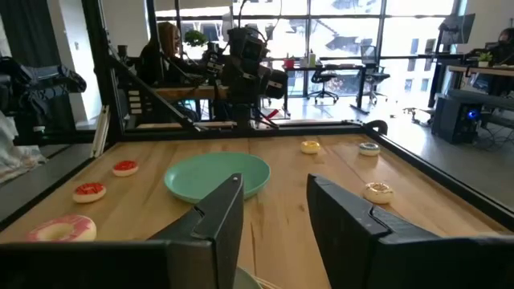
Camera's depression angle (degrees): 21
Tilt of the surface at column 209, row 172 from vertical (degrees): 85
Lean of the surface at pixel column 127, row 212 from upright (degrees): 90
